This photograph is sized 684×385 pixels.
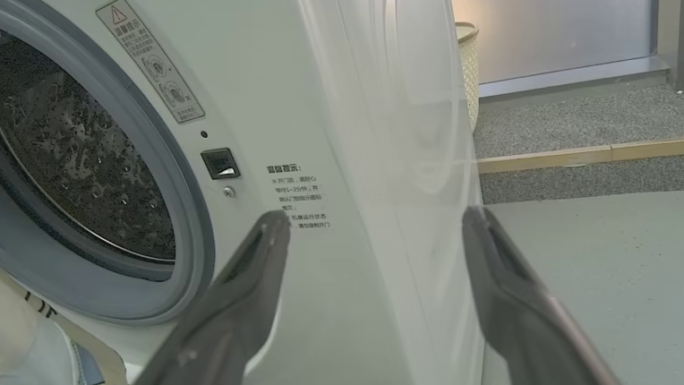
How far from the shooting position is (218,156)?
12.52 inches

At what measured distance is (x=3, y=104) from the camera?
0.513 m

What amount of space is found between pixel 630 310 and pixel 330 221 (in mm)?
657

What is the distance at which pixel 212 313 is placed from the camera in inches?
3.29

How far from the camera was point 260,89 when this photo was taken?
0.843ft

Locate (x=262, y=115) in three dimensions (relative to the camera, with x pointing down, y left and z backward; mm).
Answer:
(-47, 48, -266)

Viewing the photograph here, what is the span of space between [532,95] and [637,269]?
1.725ft

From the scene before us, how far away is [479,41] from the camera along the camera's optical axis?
1.132m

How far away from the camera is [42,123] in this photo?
1.780 ft

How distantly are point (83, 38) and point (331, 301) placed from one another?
25.4 cm

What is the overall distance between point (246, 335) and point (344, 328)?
273mm

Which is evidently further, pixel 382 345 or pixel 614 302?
pixel 614 302

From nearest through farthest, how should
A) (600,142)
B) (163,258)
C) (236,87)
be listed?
(236,87), (163,258), (600,142)

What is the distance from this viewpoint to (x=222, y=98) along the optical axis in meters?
0.268

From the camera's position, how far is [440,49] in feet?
1.695

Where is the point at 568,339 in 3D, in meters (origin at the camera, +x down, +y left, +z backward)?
(0.025, -0.038, -0.073)

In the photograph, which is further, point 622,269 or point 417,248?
point 622,269
